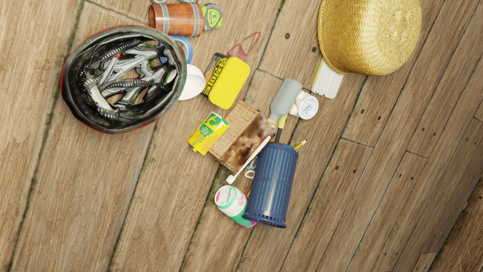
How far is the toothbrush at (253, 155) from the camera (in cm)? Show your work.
Edge pixels: (271, 137), (227, 182)
Actual size across the line of sight ≈ 18.1 cm
Apparent size = √((271 - 227)² + (182 - 137)²) = 63 px
Focal length ≈ 350 px
Depth = focal length · actual size / apparent size = 350 · 18.1 / 63 = 100.6 cm
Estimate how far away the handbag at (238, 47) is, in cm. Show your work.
Edge pixels: (259, 31), (240, 59)
Actual size across the line of sight ≈ 9.6 cm
Apparent size = √((259 - 240)² + (59 - 31)²) = 34 px
Depth = focal length · actual size / apparent size = 350 · 9.6 / 34 = 98.8 cm
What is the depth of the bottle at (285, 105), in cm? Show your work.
Edge pixels: (298, 81), (272, 127)
Actual size across the line of sight ≈ 16.5 cm
Apparent size = √((298 - 272)² + (127 - 81)²) = 53 px
Depth = focal length · actual size / apparent size = 350 · 16.5 / 53 = 109.0 cm
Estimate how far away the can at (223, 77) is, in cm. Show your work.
Edge pixels: (237, 57), (212, 103)
Actual size across the line of sight ≈ 14.1 cm
Apparent size = √((237 - 212)² + (103 - 57)²) = 52 px
Depth = focal length · actual size / apparent size = 350 · 14.1 / 52 = 94.9 cm
